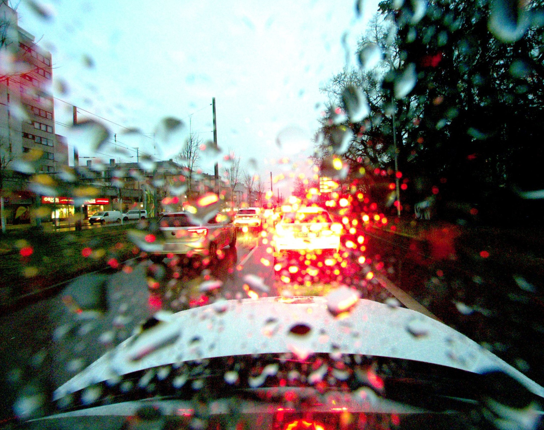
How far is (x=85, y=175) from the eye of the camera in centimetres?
3305

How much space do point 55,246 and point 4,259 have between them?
279 cm

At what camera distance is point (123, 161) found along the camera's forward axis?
25.4 m

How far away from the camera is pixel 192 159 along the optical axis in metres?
14.9

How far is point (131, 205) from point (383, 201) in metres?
60.4

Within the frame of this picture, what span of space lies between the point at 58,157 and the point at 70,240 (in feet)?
224

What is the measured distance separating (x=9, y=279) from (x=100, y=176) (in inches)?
1296

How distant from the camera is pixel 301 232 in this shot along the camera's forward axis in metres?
6.24

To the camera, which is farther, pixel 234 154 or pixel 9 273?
pixel 234 154

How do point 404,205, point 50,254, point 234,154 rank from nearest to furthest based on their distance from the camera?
1. point 50,254
2. point 404,205
3. point 234,154

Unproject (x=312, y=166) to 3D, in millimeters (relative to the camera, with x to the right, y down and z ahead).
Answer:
(5997, -6920, 35148)

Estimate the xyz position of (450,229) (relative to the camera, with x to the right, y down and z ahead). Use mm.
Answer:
(5213, 412, 6769)

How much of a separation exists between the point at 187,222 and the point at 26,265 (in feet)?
14.3

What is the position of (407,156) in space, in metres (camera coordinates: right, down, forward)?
(7.41, -3.16, 12.73)

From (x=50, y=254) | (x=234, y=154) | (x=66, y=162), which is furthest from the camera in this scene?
(x=66, y=162)

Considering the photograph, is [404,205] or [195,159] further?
[195,159]

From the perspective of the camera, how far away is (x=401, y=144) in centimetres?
1367

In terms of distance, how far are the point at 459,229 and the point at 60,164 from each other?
8278 centimetres

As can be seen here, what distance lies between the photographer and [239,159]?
985 inches

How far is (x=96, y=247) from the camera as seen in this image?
990cm

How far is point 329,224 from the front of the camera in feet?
20.3

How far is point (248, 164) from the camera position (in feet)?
112

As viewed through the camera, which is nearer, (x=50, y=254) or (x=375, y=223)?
(x=50, y=254)
